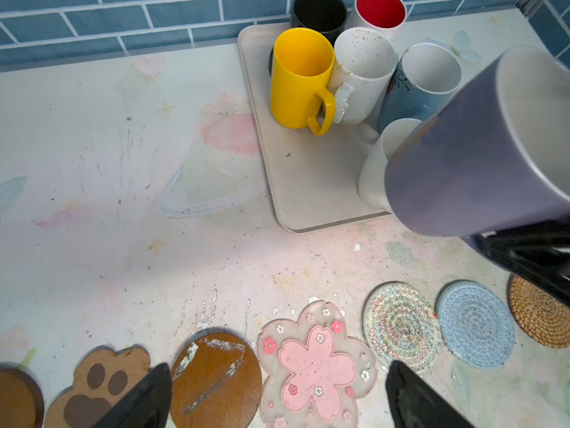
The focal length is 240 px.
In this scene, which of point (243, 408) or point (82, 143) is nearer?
point (243, 408)

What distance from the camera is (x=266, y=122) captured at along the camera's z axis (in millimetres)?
410

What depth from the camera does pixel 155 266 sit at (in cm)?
31.6

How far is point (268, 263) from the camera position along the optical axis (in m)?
0.33

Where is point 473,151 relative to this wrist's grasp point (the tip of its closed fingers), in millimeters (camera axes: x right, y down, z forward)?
(99, -87, 37)

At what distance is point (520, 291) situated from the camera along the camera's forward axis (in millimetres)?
350

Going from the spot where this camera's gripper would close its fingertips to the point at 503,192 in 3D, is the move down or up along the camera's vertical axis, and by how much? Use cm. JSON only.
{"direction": "up", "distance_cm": 6.8}

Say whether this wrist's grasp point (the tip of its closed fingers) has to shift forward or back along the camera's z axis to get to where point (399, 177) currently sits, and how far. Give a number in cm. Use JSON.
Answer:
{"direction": "forward", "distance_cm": 8.6}

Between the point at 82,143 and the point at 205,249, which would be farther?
the point at 82,143

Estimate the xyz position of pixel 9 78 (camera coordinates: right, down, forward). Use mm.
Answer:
(-448, -206, 395)

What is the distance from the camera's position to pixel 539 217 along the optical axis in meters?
0.12

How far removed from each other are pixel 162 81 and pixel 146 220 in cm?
23.6

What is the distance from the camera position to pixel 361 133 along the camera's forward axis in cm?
42.0

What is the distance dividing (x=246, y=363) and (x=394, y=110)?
37.9cm

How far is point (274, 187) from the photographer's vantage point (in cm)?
37.0

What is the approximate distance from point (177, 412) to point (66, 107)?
452 millimetres

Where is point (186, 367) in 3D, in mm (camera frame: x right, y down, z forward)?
(-118, 171, 270)

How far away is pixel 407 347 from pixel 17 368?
0.48 m

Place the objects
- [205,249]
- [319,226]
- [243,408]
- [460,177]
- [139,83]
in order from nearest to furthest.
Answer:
[460,177] → [243,408] → [205,249] → [319,226] → [139,83]

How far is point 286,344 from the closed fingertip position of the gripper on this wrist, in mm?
230

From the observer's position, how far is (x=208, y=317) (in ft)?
0.99

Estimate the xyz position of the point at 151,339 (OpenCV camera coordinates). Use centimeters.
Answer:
(-16.8, 14.6, 28.6)

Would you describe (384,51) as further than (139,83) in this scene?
No

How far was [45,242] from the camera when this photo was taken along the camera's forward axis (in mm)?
313

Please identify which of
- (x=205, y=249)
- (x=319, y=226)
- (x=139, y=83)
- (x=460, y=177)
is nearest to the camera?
(x=460, y=177)

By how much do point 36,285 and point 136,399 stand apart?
1.171ft
